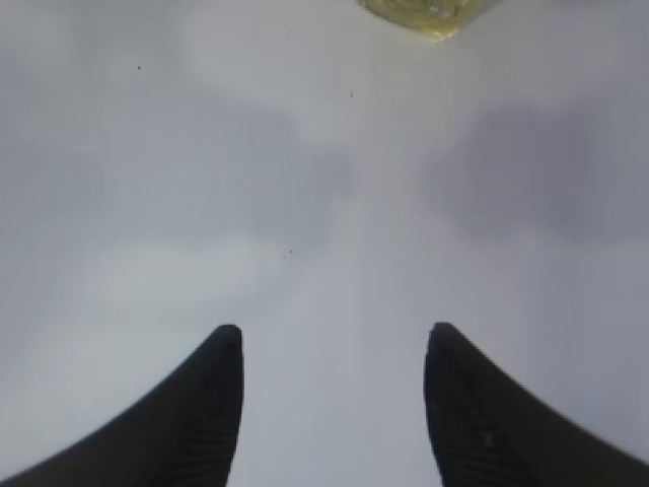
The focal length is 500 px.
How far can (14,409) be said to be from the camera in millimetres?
256

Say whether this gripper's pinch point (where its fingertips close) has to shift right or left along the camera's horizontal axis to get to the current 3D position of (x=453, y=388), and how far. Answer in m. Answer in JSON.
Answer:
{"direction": "right", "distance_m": 0.023}

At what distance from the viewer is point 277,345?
25.2cm

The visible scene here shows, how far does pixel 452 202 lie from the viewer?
0.246m

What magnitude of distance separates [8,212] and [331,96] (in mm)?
170

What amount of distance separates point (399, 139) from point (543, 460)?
0.192 m

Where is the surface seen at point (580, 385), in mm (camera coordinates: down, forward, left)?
(78, 251, -127)

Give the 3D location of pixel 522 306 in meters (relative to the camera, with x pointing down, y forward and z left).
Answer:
(0.039, 0.249, -0.098)

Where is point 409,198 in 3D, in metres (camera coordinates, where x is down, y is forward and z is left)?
(-0.014, 0.246, -0.042)

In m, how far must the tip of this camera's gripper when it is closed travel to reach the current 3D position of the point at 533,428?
0.053

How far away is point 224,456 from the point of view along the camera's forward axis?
10.3cm

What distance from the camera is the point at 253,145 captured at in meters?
0.246

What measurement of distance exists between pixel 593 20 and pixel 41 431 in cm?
33.9

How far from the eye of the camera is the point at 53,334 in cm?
25.4

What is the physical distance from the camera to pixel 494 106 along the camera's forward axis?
0.243 meters

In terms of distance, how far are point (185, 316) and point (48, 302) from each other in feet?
0.226

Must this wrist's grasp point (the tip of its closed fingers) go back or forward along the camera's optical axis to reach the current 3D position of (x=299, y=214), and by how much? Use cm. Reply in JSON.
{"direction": "forward", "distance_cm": 12.7}

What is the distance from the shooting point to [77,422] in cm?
25.6

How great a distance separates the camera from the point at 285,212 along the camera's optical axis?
0.814 ft

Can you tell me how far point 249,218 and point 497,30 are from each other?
0.150 m

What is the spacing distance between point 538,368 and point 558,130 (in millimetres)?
118

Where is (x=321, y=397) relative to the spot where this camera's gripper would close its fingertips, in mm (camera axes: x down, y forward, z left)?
(54, 133, 4)
